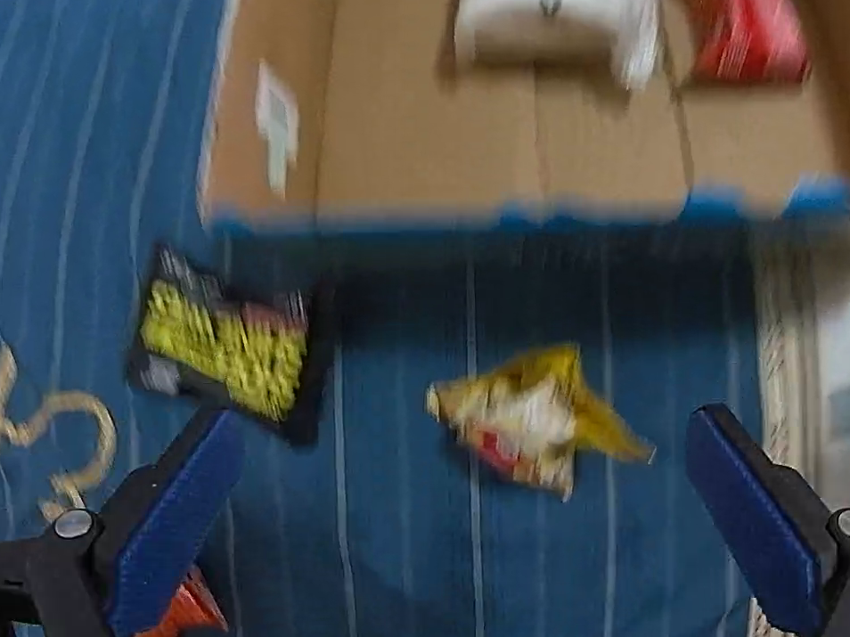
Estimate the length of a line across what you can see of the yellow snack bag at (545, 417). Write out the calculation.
Physical span ≈ 5.7 cm
Edge pixels: (484, 463), (588, 386)
Span in the image = √((588 − 484)² + (463 − 386)²) = 129 px
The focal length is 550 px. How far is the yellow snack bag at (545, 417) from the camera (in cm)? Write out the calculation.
Distance from the camera = focal length × physical span ÷ span in the image = 550 × 5.7 ÷ 129 = 24.3 cm
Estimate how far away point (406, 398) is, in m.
0.272
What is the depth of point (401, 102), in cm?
30.7
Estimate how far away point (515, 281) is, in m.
0.283
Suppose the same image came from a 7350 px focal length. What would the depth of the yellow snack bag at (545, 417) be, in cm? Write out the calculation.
Distance from the camera = focal length × physical span ÷ span in the image = 7350 × 5.7 ÷ 129 = 324.8 cm
